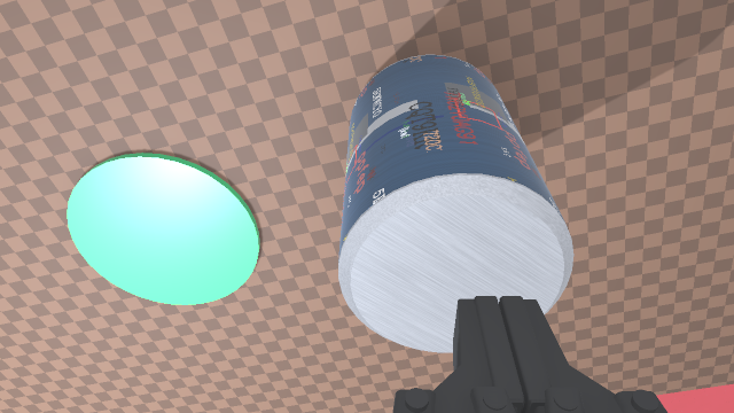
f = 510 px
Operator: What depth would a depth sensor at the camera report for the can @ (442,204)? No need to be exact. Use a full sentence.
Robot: The image puts the can @ (442,204) at a depth of 144 millimetres.
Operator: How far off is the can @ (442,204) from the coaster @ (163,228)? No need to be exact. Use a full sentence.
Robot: The actual distance between the coaster @ (163,228) and the can @ (442,204) is close to 193 millimetres.
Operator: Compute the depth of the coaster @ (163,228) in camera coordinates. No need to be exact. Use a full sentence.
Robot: The distance from the camera to the coaster @ (163,228) is 283 millimetres.
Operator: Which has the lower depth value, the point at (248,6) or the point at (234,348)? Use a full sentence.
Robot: Checking the point at (248,6) against the point at (234,348), the one with less depth is the point at (248,6).
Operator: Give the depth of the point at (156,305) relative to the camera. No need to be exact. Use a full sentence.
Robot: Seen from the camera, the point at (156,305) lies at a depth of 323 millimetres.
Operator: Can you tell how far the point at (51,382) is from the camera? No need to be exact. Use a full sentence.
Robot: From the lens, the point at (51,382) is about 368 millimetres away.
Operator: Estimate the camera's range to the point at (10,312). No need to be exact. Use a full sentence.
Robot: From the lens, the point at (10,312) is about 327 millimetres away.
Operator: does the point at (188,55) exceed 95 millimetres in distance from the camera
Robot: Yes
